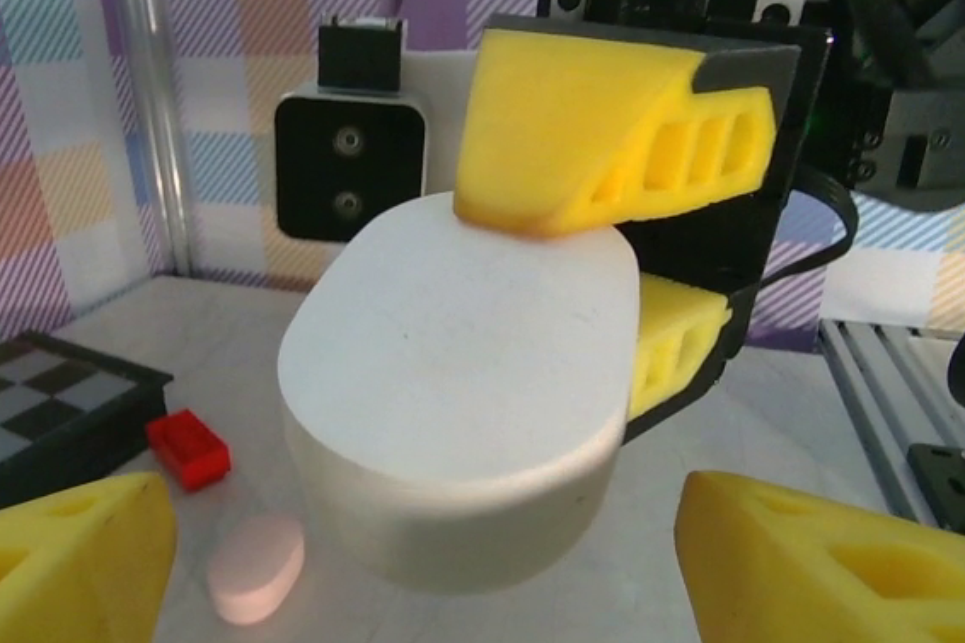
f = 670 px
Operator: Need depth of the smooth white oval charging case from the camera. (in cm) Just the number.
Robot: 7
Operator: Set the gripper width for the smooth white oval charging case: how wide is it, in cm? Just the number.
Robot: 4
